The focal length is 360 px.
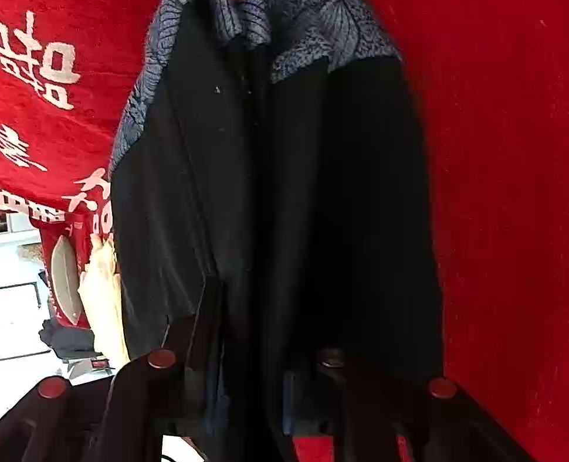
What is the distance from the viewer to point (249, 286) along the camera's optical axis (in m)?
0.11

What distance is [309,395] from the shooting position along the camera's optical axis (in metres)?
0.08

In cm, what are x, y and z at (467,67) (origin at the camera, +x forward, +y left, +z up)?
(11.1, -6.9, 5.8)

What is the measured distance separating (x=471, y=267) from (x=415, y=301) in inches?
1.02

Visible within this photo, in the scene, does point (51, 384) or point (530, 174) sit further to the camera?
point (530, 174)

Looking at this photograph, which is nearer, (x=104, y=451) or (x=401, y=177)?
(x=104, y=451)

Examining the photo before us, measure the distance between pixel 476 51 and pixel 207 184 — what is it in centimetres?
11.0

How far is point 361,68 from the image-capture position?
0.12 metres

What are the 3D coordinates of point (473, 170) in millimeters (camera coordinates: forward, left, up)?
(119, -70, 20)

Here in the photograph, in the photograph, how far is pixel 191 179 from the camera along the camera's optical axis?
129 millimetres

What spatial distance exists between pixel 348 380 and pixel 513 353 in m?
0.08

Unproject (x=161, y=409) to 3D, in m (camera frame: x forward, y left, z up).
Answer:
(0.069, 0.026, -0.040)

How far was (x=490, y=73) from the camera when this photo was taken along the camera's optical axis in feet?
0.34

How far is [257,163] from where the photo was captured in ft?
0.36

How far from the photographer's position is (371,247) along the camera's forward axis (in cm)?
12.5

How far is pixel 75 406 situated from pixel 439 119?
0.15 m

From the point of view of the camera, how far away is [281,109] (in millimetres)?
113

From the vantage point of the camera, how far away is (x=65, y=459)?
51mm

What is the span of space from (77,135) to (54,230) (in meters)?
1.34

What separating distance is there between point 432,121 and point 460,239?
4.6 cm

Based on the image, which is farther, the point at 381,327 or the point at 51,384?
the point at 381,327
